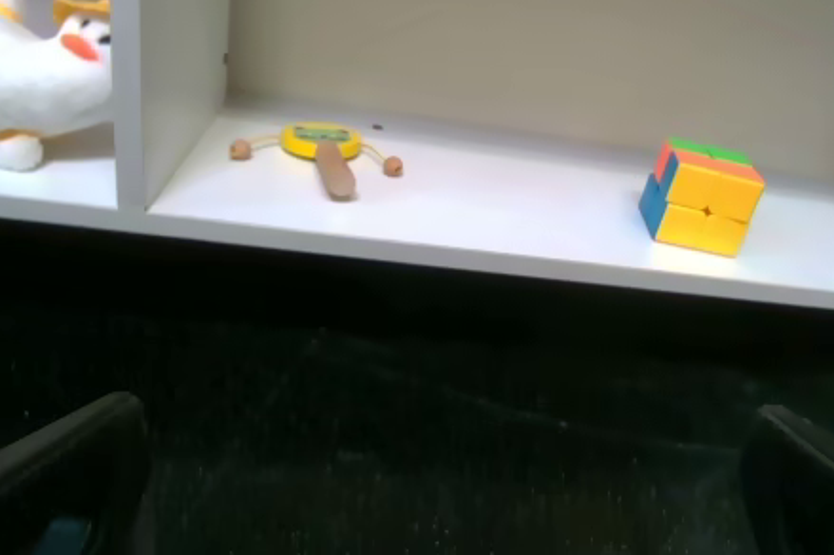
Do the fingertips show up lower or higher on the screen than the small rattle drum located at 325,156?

In the 2D image, the fingertips appear lower than the small rattle drum located at 325,156.

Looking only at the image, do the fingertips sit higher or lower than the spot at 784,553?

The fingertips are higher in the image.

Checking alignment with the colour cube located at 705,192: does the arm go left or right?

Looks like right.

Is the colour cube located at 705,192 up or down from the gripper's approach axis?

You'd move down.

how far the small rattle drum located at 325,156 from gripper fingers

29.9 cm away.

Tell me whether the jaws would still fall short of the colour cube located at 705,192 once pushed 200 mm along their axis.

Yep

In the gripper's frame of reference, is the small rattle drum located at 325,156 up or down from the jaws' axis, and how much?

It's 7.3 cm down.

